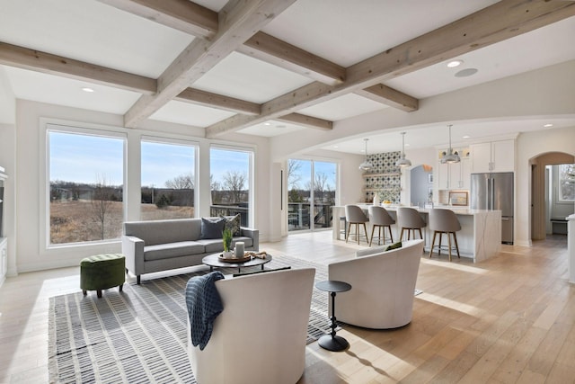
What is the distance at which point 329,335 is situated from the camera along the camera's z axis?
2598 millimetres

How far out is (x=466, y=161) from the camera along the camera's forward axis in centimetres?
798

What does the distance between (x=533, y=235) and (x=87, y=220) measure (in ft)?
33.9

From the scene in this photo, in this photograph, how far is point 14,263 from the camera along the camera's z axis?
14.9 feet

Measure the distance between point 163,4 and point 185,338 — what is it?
8.65 feet

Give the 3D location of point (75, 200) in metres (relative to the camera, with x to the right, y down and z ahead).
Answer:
(-3.72, 0.14, 5.26)

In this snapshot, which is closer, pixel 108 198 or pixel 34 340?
pixel 34 340

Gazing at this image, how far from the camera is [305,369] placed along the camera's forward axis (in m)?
2.15

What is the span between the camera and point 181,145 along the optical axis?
636cm

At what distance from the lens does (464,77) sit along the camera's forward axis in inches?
147

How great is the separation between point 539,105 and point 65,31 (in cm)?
502

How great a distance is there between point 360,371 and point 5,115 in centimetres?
543

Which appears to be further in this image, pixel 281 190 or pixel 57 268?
pixel 281 190

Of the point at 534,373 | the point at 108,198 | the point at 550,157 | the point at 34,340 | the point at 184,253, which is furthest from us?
the point at 550,157

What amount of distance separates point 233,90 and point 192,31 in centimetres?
189

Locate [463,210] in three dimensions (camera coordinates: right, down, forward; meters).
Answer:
(3.29, 0.35, 5.64)

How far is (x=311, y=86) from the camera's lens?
4016 millimetres

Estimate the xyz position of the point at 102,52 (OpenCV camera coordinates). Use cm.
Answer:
(-190, -143, 309)

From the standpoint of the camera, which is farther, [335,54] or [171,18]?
[335,54]

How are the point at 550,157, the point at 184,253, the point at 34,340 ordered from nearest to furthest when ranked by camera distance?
the point at 34,340, the point at 184,253, the point at 550,157

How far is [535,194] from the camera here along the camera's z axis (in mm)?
7871

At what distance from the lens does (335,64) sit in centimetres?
337

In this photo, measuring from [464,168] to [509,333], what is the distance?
6389 millimetres
